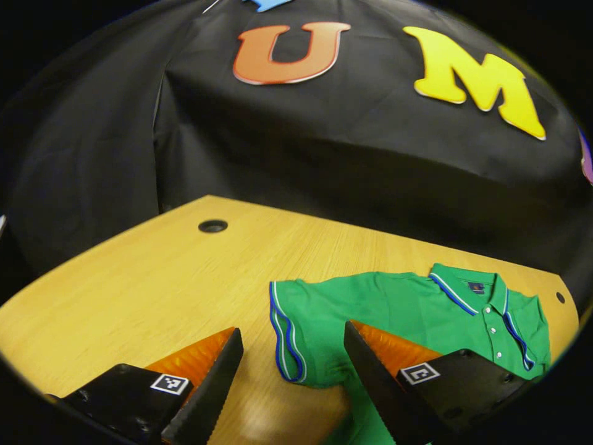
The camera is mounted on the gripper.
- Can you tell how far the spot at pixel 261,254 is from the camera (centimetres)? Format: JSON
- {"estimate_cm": 25.4}
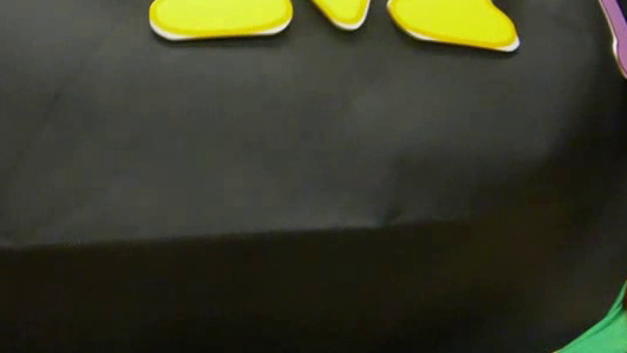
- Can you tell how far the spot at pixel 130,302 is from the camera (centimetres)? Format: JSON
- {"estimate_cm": 20.8}
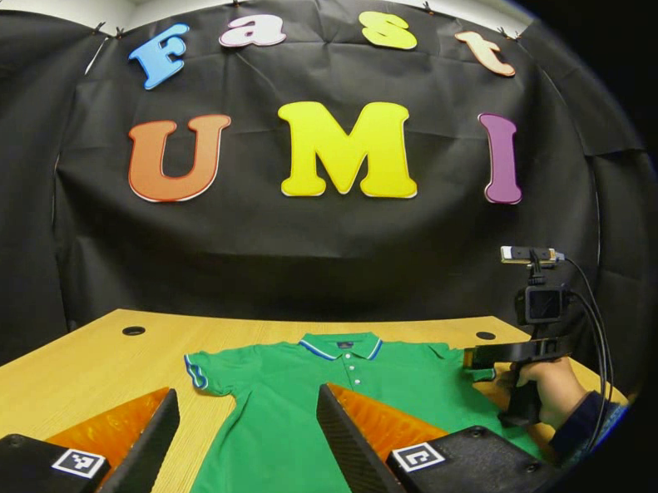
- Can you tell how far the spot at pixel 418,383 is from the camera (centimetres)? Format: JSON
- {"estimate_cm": 34.0}
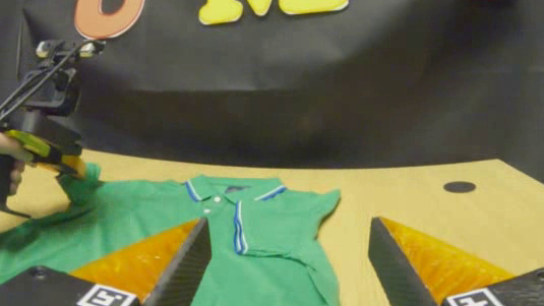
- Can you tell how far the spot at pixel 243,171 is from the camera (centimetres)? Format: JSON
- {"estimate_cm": 69.5}
